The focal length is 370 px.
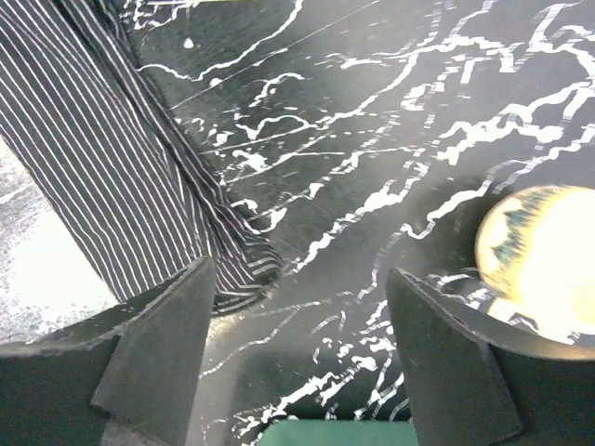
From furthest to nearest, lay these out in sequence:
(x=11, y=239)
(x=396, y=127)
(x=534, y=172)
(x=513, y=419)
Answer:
(x=534, y=172)
(x=396, y=127)
(x=11, y=239)
(x=513, y=419)

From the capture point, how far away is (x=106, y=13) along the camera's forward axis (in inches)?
8.30

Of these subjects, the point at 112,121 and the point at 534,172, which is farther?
the point at 534,172

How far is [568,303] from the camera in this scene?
0.759 feet

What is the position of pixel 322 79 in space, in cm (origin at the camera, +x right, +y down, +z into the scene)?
(1.4, -10.1, 24.9)

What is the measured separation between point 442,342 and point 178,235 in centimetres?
19.3

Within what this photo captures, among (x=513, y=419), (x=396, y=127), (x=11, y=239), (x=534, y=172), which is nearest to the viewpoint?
(x=513, y=419)

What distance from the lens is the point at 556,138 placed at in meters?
0.307

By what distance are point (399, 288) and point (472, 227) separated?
0.207 metres

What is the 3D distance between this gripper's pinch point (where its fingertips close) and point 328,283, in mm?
136

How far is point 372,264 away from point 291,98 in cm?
13.9

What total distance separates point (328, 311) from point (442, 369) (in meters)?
0.200

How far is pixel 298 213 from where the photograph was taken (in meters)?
0.264

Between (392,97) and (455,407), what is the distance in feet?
0.751

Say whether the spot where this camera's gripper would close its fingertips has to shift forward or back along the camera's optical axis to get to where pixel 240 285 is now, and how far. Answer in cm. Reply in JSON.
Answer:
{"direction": "forward", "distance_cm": 11.3}

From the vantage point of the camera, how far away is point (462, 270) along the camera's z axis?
31.0 centimetres

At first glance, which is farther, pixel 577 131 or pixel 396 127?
pixel 577 131

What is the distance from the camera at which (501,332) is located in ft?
0.260

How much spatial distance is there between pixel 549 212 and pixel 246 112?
0.686ft

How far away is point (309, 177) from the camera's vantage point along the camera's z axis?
0.260 m

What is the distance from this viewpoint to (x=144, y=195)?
0.235 metres

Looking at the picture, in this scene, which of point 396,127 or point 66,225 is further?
point 396,127

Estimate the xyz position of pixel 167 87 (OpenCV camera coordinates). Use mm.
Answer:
(-84, -87, 227)

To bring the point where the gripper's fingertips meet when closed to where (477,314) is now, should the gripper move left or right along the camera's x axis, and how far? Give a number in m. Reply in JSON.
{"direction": "right", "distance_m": 0.046}

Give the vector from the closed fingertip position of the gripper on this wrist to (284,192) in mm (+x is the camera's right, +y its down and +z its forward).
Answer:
(-10, -44, 109)

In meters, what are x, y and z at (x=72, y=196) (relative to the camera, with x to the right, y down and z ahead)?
(-0.142, -0.019, 0.224)

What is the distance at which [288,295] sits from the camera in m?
0.275
